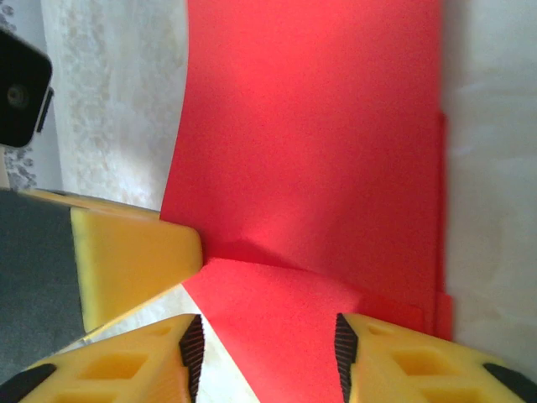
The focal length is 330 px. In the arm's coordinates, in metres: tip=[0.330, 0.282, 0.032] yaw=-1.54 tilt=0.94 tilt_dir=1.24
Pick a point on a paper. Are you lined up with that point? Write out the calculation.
Paper: at (319, 150)
Where the gripper would land, going straight down: (322, 308)
Gap right in the picture ≈ -0.002 m
Gap up in the picture ≈ 0.050 m
Picture right, in the arm's axes = (cos(yaw), sin(yaw)) = (cos(-1.54), sin(-1.54)) = (0.031, -1.000)
Picture up, in the arm's axes = (-sin(yaw), cos(yaw)) = (1.000, 0.031)
Move = gap right · picture right + gap up · picture up = -0.002 · (0.031, -1.000) + 0.050 · (1.000, 0.031) = (0.050, 0.004) m
Goal = tip + move = (0.330, 0.282) + (0.050, 0.004) = (0.380, 0.286) m
Distance to move = √(0.050² + 0.004²) = 0.050 m
Lined up (within 0.02 m)? 0.050 ≥ 0.02, so no
